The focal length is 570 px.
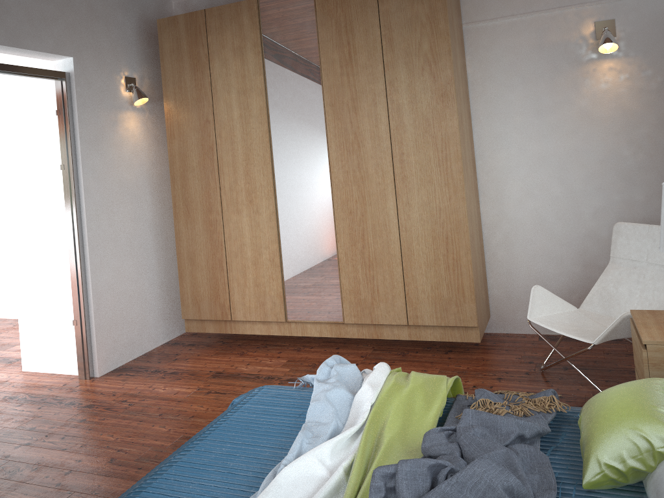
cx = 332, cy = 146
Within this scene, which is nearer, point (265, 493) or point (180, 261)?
point (265, 493)

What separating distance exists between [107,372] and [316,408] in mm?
2329

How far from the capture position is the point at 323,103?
384 cm

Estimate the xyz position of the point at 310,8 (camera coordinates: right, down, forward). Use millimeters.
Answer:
(-144, -940, 3865)

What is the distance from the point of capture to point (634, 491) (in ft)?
5.32

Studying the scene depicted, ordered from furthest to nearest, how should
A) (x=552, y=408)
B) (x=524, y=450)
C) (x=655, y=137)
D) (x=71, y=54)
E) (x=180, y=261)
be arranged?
(x=180, y=261) > (x=71, y=54) > (x=655, y=137) > (x=552, y=408) > (x=524, y=450)

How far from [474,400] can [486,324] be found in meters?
1.69

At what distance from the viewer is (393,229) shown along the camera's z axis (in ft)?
12.0

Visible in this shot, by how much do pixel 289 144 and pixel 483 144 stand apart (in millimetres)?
1373

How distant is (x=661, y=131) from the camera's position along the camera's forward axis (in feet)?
11.8

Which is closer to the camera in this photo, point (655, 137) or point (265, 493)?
point (265, 493)

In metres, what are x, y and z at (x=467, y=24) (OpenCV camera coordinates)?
(0.97, -0.87, 4.03)

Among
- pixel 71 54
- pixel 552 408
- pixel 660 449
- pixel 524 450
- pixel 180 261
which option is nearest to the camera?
pixel 660 449

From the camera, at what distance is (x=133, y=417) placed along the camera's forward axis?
3.15 meters

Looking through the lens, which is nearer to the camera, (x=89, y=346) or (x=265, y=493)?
(x=265, y=493)

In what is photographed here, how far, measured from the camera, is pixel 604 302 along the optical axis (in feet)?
10.8

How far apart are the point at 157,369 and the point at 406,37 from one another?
2794 millimetres

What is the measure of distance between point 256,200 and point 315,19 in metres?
1.33

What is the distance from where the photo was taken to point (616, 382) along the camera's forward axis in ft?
9.93

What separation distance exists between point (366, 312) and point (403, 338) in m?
0.29

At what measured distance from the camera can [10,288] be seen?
5.79 metres

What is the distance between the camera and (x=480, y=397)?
2.10m

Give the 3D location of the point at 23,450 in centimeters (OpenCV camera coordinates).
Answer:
(-156, 154, 287)
